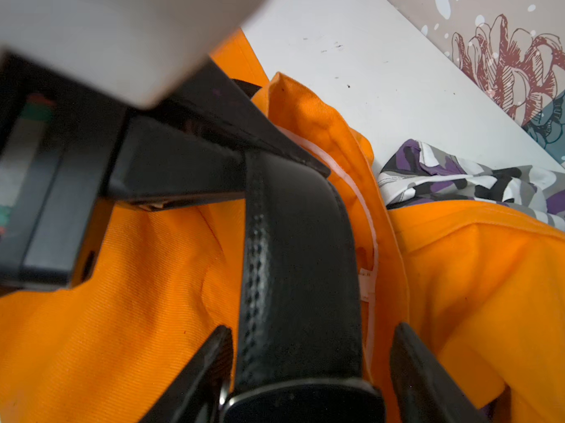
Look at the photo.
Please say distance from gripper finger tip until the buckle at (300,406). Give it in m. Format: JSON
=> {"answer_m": 0.029}
